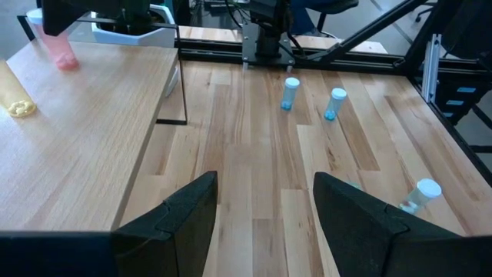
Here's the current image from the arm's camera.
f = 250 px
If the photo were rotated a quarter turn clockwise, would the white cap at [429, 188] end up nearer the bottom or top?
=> bottom
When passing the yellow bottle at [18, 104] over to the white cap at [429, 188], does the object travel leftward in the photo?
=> no
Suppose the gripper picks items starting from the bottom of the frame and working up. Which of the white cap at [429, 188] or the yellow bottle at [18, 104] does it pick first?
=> the white cap
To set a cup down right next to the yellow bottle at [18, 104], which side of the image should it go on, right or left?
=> left
